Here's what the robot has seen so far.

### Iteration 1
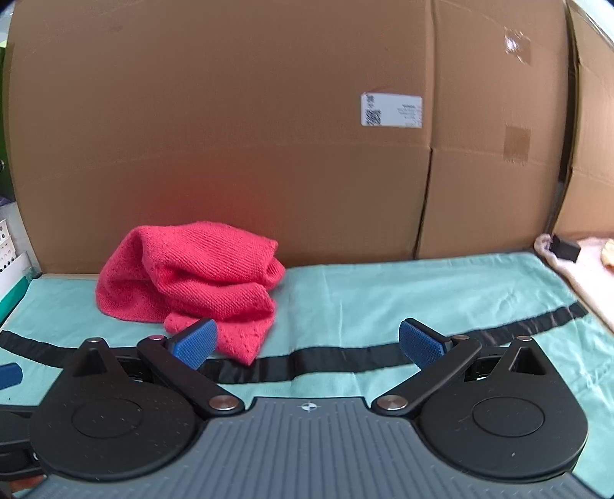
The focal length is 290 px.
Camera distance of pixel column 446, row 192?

39.4 centimetres

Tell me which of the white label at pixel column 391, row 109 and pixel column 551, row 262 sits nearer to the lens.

The white label at pixel column 391, row 109


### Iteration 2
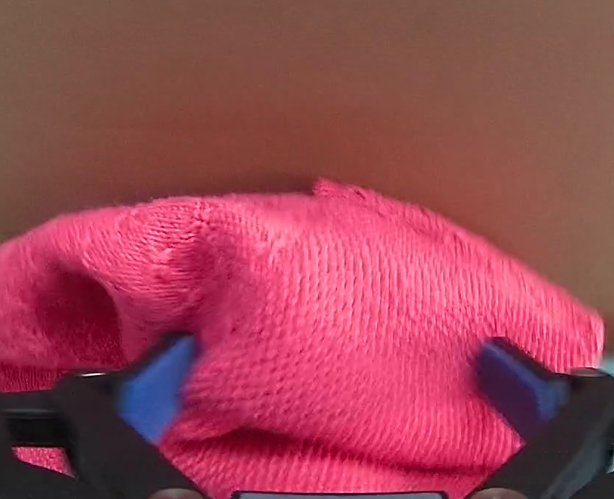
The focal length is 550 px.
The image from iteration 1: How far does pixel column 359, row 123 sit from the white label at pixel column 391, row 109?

4.7 centimetres

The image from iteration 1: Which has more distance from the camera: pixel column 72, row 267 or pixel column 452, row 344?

Pixel column 72, row 267

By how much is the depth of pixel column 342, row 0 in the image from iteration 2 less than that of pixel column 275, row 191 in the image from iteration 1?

18.9 centimetres

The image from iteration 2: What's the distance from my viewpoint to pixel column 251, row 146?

22.8 centimetres

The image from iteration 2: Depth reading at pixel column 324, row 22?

19.1 centimetres

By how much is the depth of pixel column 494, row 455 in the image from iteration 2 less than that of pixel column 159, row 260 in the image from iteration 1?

12.4 centimetres

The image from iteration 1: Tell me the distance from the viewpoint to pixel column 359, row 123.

33.6 centimetres

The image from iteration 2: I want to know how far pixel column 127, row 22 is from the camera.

20.1 centimetres

